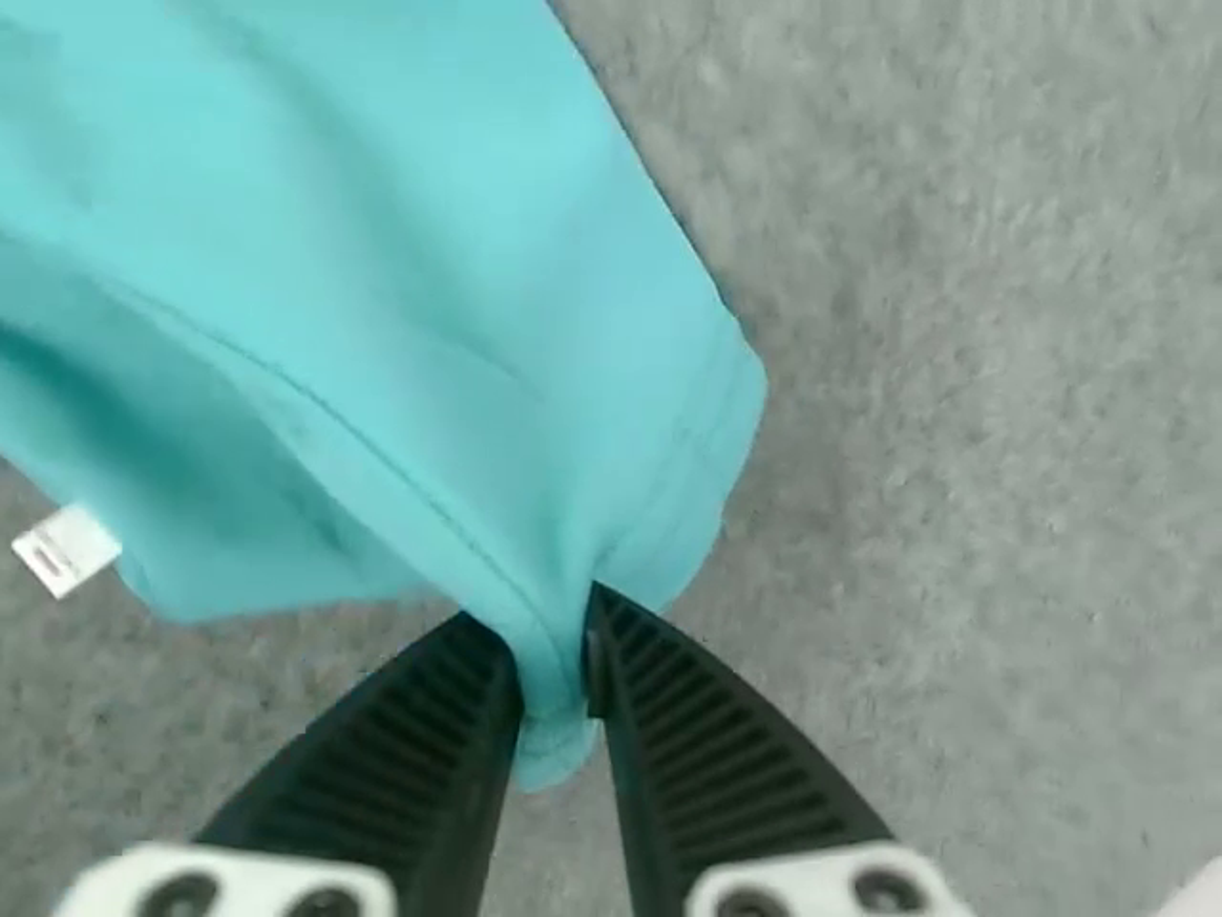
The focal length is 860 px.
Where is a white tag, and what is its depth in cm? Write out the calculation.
Pixel: (63, 549)
Endpoints: (44, 518), (89, 578)
Apparent size = √((89 − 44)² + (578 − 518)²) = 75 px
Real size ≈ 1.6 cm
Depth = focal length × real size / apparent size = 860 × 1.6 / 75 = 18.3 cm
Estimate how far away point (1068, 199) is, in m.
0.274
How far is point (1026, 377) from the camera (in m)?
0.290
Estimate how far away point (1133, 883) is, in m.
0.412
